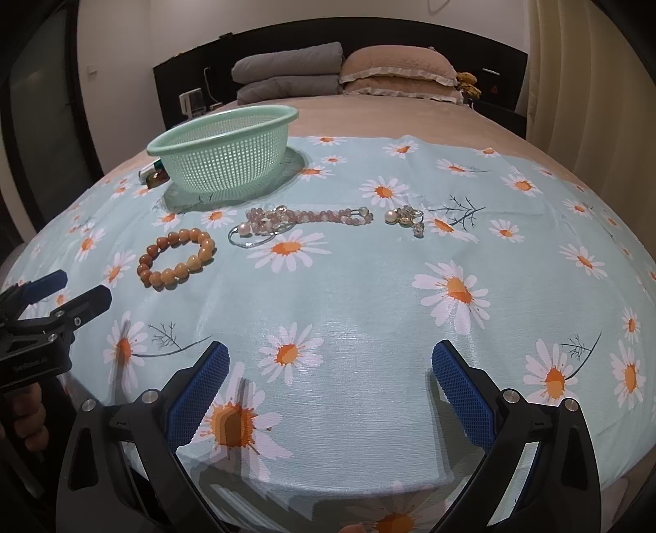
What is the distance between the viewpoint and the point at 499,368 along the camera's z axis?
4.47 inches

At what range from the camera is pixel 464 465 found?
3.22 inches

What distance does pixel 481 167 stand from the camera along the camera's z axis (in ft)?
1.01

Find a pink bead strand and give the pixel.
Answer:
(311, 216)

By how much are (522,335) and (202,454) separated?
0.671ft

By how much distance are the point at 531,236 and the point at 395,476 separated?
253mm

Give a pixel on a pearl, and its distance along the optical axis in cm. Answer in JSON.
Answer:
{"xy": [246, 233], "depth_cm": 22.0}

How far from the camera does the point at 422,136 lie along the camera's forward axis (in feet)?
1.37

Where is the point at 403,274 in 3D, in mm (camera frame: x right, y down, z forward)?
(53, 1, 169)

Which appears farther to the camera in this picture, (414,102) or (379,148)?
(414,102)

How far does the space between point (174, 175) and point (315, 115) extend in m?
0.48

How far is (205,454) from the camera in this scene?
9.7cm

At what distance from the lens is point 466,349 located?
0.12m

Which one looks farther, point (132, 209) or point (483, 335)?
point (132, 209)

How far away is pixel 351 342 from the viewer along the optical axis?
0.447ft

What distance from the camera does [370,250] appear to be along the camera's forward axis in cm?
19.3

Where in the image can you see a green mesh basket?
(221, 123)

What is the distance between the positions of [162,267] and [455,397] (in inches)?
9.07

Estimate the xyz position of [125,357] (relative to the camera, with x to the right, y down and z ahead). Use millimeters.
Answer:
(-147, 61, 132)

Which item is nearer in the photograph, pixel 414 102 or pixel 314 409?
pixel 314 409
